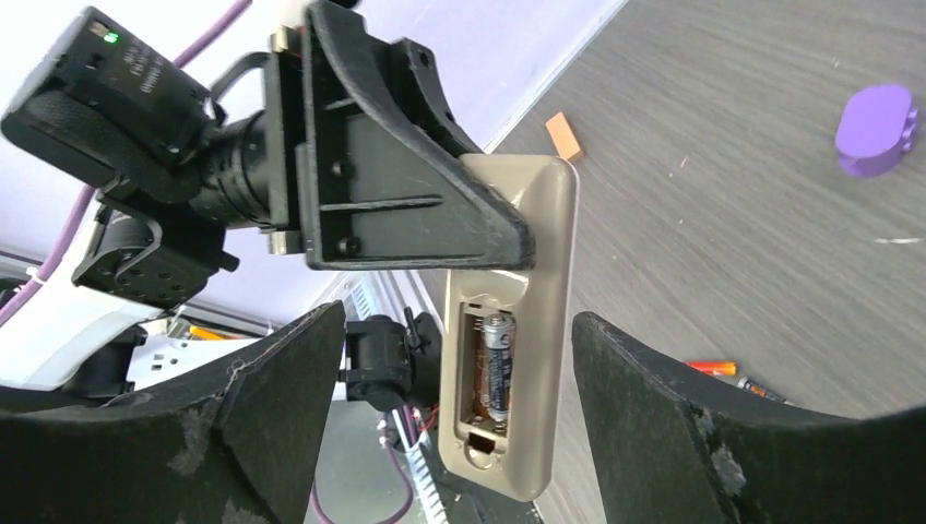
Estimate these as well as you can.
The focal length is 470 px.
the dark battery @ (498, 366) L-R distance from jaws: 0.6 inches right
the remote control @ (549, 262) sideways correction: 1.2 inches right
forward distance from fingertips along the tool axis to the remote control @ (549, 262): 0.8 inches
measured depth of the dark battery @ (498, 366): 6.7 inches
